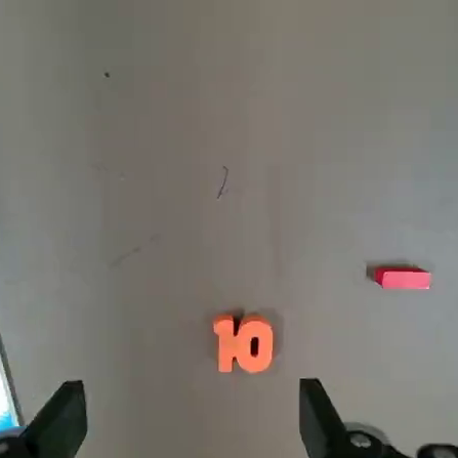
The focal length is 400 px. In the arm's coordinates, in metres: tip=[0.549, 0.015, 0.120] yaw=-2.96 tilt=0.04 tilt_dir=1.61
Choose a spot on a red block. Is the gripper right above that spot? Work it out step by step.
Red block: at (404, 279)
Going straight down, the gripper lands at: (206, 300)
Gap right in the image ≈ 0.129 m
Gap up in the image ≈ 0.018 m
Image right, in the arm's axes = (cos(yaw), sin(yaw)) = (cos(-2.96), sin(-2.96)) = (-0.984, -0.181)
Image up, in the arm's axes = (-sin(yaw), cos(yaw)) = (0.181, -0.984)
Move = gap right × image right + gap up × image up = 0.129 × (-0.984, -0.181) + 0.018 × (0.181, -0.984) = (-0.124, -0.041) m
Goal = tip + move = (0.549, 0.015) + (-0.124, -0.041) = (0.425, -0.026) m
Distance to move = √((-0.124)² + (-0.041)²) = 0.131 m
Lined up (within 0.02 m)? 0.131 ≥ 0.02, so no
